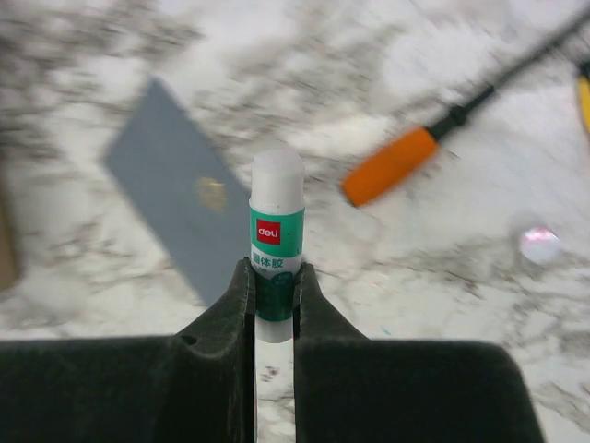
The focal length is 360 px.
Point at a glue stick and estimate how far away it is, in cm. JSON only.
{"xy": [277, 207], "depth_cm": 11.8}
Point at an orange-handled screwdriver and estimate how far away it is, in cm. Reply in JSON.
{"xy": [404, 154], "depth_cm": 22.0}
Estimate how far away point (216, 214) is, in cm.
30.9
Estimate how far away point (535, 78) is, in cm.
20.5
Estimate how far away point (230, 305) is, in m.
0.099
